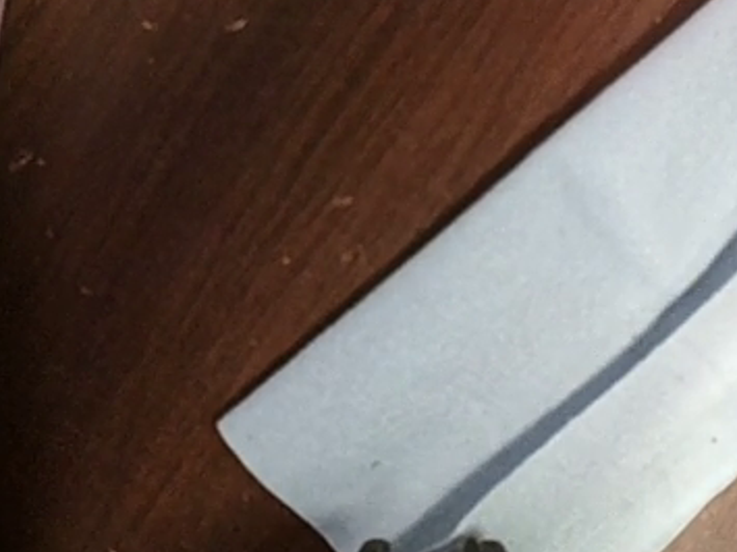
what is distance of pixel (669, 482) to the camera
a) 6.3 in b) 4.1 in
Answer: b
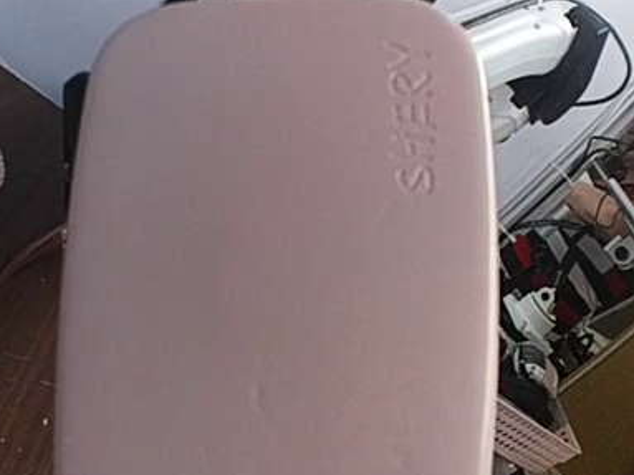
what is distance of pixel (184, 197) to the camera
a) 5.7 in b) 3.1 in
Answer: b
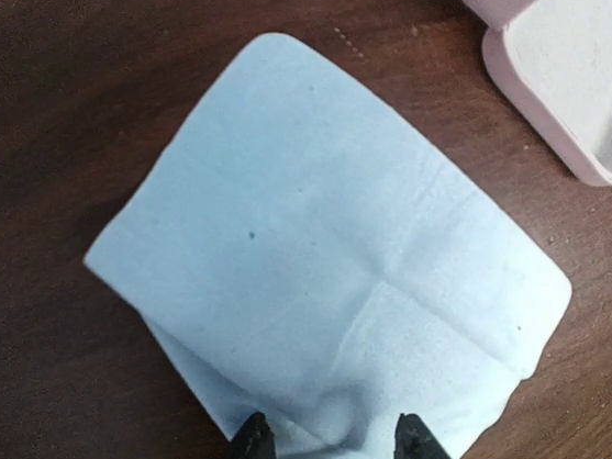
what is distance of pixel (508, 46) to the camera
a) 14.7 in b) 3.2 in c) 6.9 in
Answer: b
